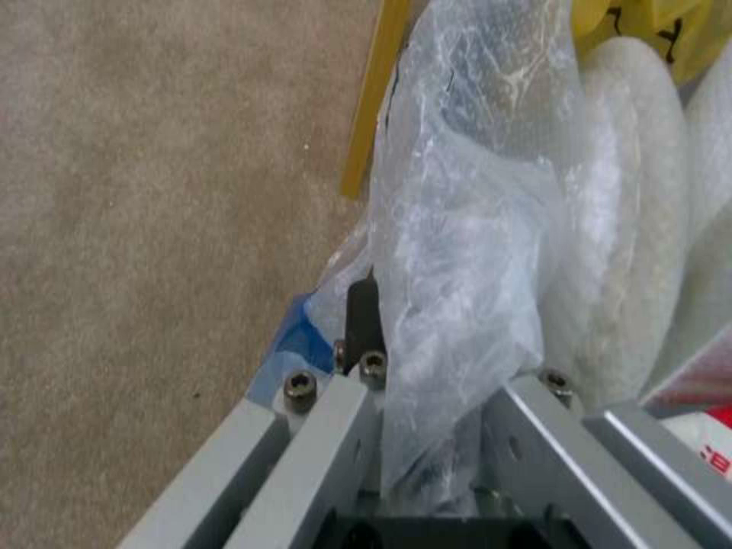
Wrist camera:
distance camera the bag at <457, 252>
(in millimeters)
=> 100 millimeters.
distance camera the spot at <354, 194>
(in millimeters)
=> 535 millimeters.
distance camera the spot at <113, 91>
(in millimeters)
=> 519 millimeters.
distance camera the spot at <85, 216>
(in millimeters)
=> 438 millimeters.
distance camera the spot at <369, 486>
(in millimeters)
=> 95 millimeters.
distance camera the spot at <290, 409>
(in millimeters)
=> 91 millimeters.
